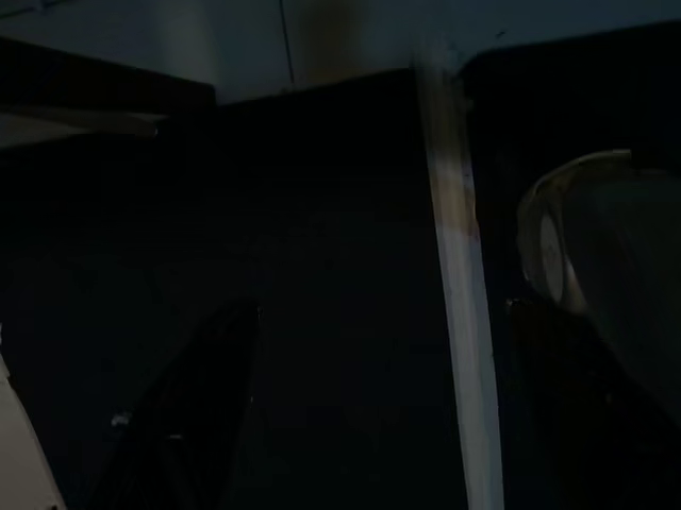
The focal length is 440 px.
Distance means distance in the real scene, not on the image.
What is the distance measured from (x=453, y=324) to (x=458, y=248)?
0.417 ft

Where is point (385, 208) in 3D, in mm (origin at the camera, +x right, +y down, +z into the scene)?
(58, -68, 646)

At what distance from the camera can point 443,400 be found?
722 millimetres

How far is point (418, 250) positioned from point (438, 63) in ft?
0.867

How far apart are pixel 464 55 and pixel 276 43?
0.267 m

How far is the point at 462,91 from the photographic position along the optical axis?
58.5 cm

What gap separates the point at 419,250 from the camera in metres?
0.658

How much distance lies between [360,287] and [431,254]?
4.89 inches

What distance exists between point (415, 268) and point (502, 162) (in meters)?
0.198

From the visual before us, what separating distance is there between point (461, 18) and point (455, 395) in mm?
569

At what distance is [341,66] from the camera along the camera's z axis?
1.994 feet

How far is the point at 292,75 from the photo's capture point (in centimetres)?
62.6

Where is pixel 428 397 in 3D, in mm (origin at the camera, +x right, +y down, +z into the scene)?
(136, 242, 724)

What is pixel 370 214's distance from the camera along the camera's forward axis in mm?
653

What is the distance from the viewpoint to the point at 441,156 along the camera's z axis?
61.0 centimetres

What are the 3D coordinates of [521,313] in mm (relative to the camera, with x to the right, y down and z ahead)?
(39, 13, 97)

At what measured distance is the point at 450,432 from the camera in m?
0.739

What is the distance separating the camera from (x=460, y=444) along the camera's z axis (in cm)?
74.4
